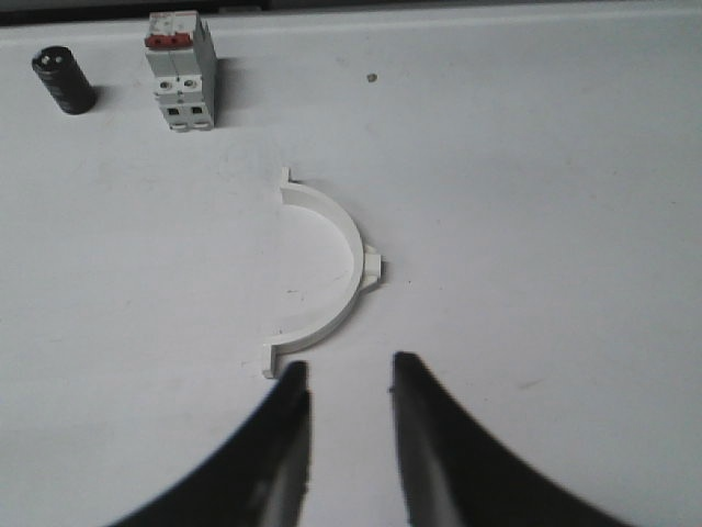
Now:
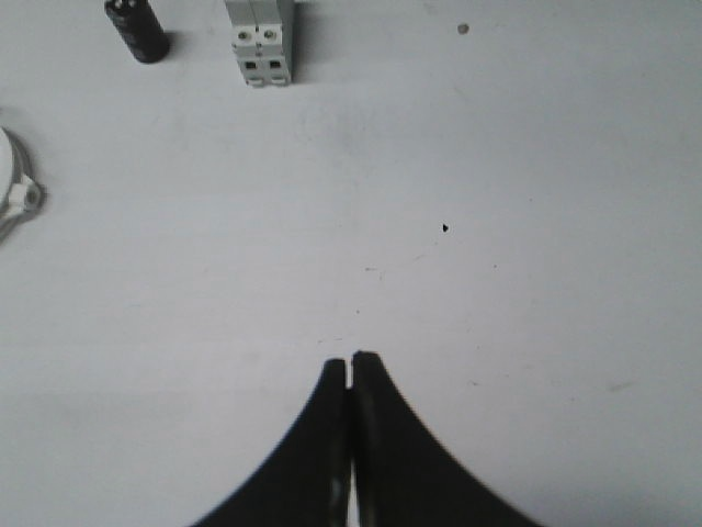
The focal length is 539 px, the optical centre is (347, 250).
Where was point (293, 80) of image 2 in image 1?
[216, 125]
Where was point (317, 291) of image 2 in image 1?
[241, 316]
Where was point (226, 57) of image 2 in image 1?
[151, 106]
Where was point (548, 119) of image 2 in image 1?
[450, 151]
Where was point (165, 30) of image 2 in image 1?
[92, 84]
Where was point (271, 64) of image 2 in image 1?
[193, 110]
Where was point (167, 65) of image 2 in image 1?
[93, 115]
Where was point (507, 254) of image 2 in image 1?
[419, 270]
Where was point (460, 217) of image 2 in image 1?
[375, 240]
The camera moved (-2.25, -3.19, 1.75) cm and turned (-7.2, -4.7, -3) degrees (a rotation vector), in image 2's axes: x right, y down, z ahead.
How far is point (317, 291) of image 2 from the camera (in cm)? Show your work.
Same point in image 1: (241, 316)
Lens distortion: small
Corrected for the turn = (241, 316) rotated by (7.2, 4.7, 3) degrees = (285, 243)
Disparity in y = 243 - 291 = -48 px
Pixels from centre = 243 - 250 = -7 px
Depth = (focal length * move down - pixels from centre * move ahead) / disparity = (539 * (-3.19) - (-7) * 1.75) / (-48) = (-1719.41 - (-12.25)) / (-48) = -1707.16 / (-48) = 35.6 cm
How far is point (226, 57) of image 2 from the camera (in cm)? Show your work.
Same point in image 1: (151, 106)
Lens distortion: small
Corrected for the turn = (151, 106) rotated by (7.2, 4.7, 3) degrees = (202, 26)
Disparity in y = 26 - 57 = -31 px
Pixels from centre = 26 - 250 = -224 px
Depth = (focal length * move down - pixels from centre * move ahead) / disparity = (539 * (-3.19) - (-224) * 1.75) / (-31) = (-1719.41 - (-392)) / (-31) = -1327.41 / (-31) = 42.8 cm
